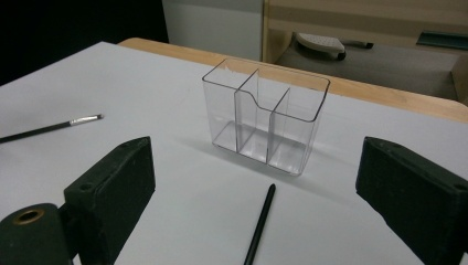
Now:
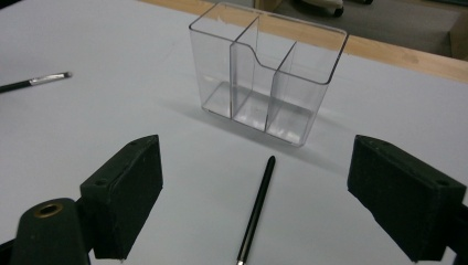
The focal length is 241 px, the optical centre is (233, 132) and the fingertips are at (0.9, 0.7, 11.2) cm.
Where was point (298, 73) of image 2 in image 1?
[291, 112]
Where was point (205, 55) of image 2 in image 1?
[215, 100]
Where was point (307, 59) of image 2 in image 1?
[301, 100]
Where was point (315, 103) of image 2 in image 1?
[306, 137]
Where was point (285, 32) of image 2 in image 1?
[281, 79]
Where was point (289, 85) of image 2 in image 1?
[287, 123]
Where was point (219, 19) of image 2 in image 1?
[226, 71]
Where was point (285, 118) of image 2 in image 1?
[285, 152]
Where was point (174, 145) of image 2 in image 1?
[187, 175]
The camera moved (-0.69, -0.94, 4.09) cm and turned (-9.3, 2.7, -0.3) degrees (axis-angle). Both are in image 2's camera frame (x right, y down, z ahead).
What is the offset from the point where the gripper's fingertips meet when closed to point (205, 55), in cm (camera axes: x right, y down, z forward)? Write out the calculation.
Same point in image 1: (215, 100)
Lens distortion: small
With the camera's turn undone = (215, 100) rotated by (9.3, -2.7, 0.3) degrees = (203, 59)
Parallax in y = 59 − 55 = 4 px, too small to triangulate
Depth ≈ 21.9 cm
Right of the camera = (x − centre x) × depth ÷ focal length = (205 − 233) × 21.9 ÷ 241 = -2.5 cm
Down from the camera = (y − centre y) × depth ÷ focal length = (55 − 132) × 21.9 ÷ 241 = -7.0 cm
Offset = (right, down, depth) − fingertips = (-2.5, -7.0, 21.9) − (0.9, 0.7, 11.2) = (-3.4, -7.7, 10.7) cm
Between the fingers? no
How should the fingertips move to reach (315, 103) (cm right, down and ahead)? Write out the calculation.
Same point in image 1: (306, 137)
Lens distortion: small
With the camera's turn undone = (306, 137) rotated by (9.3, -2.7, 0.3) degrees = (294, 98)
Parallax in x = 294 − 315 = -21 px
Pixels from centre = 294 − 233 = 61 px
Depth = (focal length × move right − pixels from centre × move ahead) ÷ parallax = (241 × (-0.69) − 61 × 4.09) ÷ (-21) = (-166.29 − 249.49) ÷ (-21) = -415.78 ÷ (-21) = 19.8 cm
Right of the camera = (x − centre x) × depth ÷ focal length = (315 − 233) × 19.8 ÷ 241 = 6.7 cm
Down from the camera = (y − centre y) × depth ÷ focal length = (103 − 132) × 19.8 ÷ 241 = -2.4 cm
Offset = (right, down, depth) − fingertips = (6.7, -2.4, 19.8) − (0.9, 0.7, 11.2) = (5.8, -3.1, 8.6) cm
Between the fingers? no
